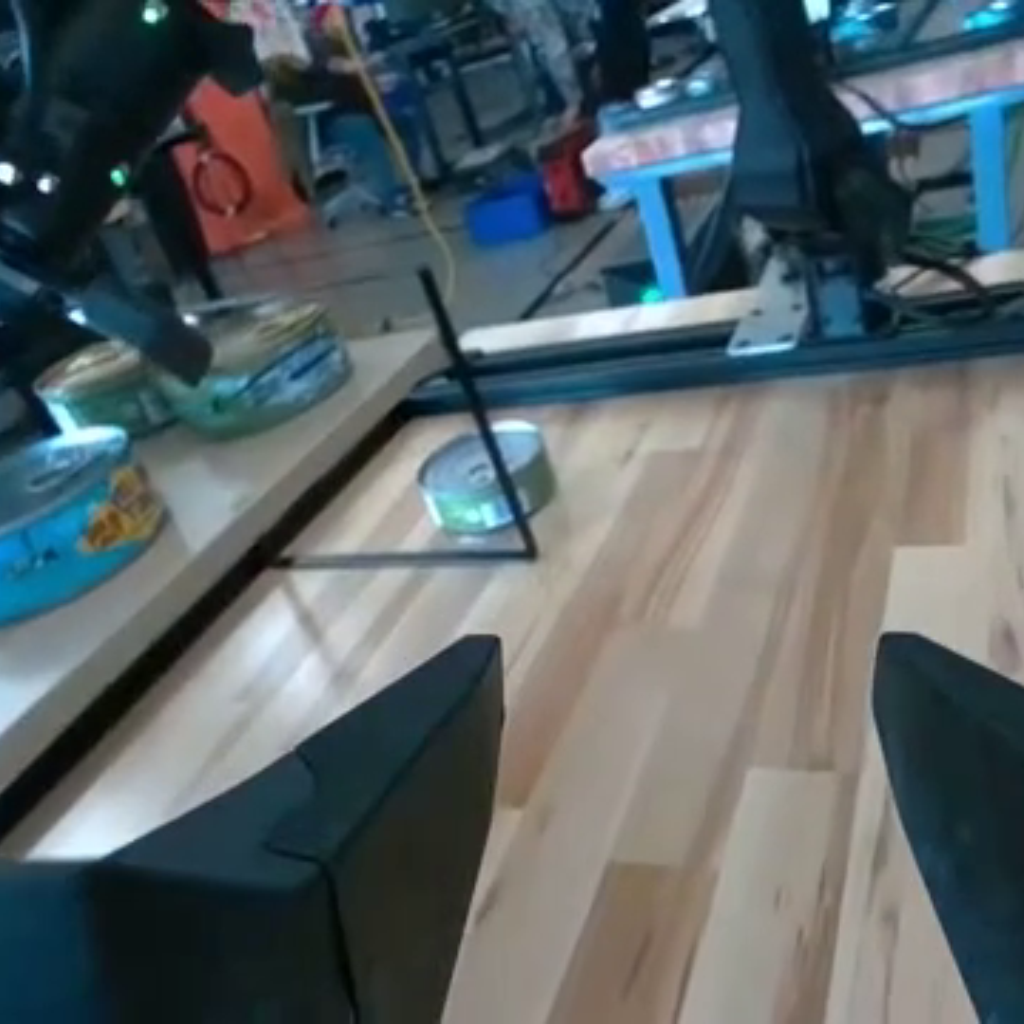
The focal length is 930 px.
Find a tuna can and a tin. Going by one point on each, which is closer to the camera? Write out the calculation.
Tuna can: pixel (21, 536), depth: about 30.2 cm
Tin: pixel (280, 368), depth: about 40.1 cm
Depths: 30.2 < 40.1
Closer: tuna can
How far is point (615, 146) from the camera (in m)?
1.678
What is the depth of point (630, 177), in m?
1.688
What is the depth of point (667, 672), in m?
0.425
